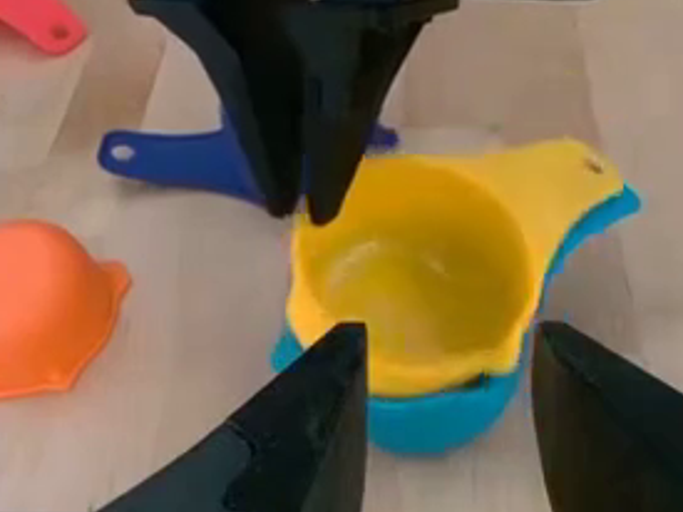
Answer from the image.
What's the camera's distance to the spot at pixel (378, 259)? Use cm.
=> 29.2 centimeters
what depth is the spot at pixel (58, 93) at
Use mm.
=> 462 millimeters
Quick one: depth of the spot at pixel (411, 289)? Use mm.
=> 288 millimeters
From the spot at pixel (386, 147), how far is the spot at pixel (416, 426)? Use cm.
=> 17.0 centimeters
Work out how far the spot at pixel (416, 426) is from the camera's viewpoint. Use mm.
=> 263 millimeters
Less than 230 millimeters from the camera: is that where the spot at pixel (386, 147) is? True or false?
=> False
